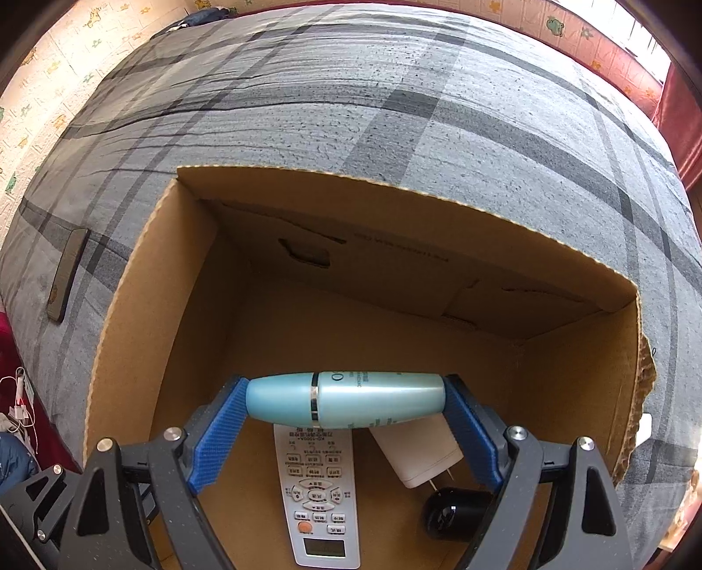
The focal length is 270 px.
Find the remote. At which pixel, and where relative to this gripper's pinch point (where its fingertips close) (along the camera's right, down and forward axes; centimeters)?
(322, 495), offset (-1.6, 8.0, 0.5)

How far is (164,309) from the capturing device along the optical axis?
110mm

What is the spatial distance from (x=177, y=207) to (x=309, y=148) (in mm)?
175

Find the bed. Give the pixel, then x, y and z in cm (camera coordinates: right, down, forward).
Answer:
[307,109], at (-4.7, -23.0, 25.6)

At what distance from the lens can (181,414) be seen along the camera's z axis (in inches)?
5.63

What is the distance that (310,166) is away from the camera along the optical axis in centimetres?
22.8

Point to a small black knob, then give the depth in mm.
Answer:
(456,513), 113 mm

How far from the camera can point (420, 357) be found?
6.82 inches

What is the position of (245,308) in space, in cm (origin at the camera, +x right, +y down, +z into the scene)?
(-7.6, 0.3, 19.3)

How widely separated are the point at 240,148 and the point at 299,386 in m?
0.27

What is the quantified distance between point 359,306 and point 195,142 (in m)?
0.32

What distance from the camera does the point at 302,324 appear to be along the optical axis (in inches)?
7.33

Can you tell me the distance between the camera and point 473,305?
138 mm

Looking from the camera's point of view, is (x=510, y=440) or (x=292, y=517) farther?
(x=292, y=517)

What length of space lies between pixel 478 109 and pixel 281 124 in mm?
237

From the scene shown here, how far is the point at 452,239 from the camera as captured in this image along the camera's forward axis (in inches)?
3.55

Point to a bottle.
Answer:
(346, 399)

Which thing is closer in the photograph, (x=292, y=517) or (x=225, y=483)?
(x=292, y=517)

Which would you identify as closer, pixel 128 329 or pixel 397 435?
pixel 128 329

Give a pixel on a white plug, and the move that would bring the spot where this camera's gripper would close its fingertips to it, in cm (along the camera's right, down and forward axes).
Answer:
(417, 456), offset (3.9, 4.9, 0.3)

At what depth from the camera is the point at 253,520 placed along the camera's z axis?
0.15m

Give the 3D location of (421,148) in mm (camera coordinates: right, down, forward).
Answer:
(72, -150, 221)

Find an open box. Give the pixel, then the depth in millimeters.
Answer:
(131,280), 91 millimeters
